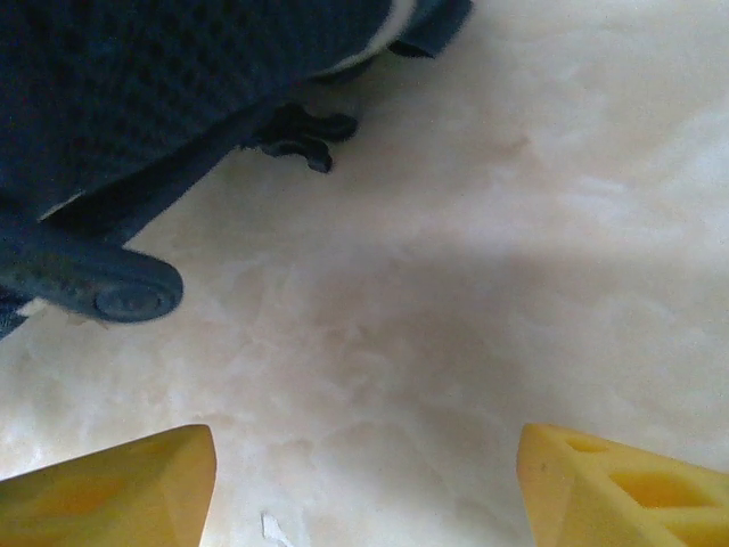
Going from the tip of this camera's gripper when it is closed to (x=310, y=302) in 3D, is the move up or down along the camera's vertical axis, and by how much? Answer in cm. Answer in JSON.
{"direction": "up", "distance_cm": 2.6}

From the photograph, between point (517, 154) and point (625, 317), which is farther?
point (517, 154)

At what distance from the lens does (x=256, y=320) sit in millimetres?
182

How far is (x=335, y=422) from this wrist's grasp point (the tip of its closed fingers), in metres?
0.06

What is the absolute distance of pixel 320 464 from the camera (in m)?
0.15

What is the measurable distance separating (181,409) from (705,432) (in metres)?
0.18

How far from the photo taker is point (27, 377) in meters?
0.24

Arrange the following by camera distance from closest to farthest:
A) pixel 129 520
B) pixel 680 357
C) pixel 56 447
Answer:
pixel 129 520
pixel 680 357
pixel 56 447

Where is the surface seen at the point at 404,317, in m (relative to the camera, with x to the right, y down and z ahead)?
(0.014, 0.013, 0.154)

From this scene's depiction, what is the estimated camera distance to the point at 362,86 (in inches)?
7.85

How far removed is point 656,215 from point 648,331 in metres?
0.03

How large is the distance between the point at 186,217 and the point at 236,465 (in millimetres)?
124

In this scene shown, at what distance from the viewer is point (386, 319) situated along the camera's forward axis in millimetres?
157

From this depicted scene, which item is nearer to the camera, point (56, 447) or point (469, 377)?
point (469, 377)

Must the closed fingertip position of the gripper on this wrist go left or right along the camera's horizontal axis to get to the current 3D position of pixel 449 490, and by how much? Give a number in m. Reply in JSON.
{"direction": "right", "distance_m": 0.024}

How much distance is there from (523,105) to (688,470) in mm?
129

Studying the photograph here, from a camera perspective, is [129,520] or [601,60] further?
[601,60]

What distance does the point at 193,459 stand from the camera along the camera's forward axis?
0.269ft

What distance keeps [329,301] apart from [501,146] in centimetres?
8.4

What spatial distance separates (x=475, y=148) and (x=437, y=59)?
5.0 centimetres

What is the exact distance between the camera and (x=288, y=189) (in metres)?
0.20

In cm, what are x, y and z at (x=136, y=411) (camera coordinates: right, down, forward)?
(-10.1, 5.9, 19.6)

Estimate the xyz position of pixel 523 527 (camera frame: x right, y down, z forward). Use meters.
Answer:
(0.042, 0.066, 0.119)

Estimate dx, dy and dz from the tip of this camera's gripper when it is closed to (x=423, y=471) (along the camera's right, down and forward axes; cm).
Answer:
(1.7, 2.3, 4.1)

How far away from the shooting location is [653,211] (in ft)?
0.43

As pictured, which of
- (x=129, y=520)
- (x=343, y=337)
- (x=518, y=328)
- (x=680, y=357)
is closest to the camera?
(x=129, y=520)

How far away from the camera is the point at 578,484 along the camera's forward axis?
0.232ft
